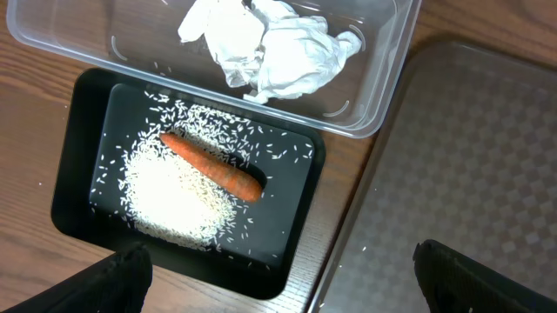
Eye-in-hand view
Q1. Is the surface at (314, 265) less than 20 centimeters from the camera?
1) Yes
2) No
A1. 2)

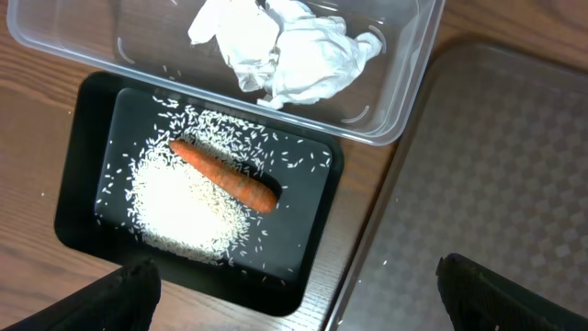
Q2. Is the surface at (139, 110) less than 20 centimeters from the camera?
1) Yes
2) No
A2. 2)

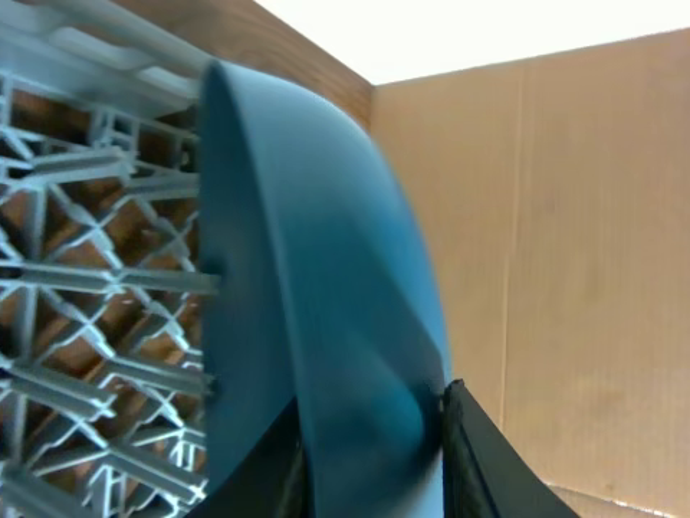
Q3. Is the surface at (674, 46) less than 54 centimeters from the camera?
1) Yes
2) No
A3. 1)

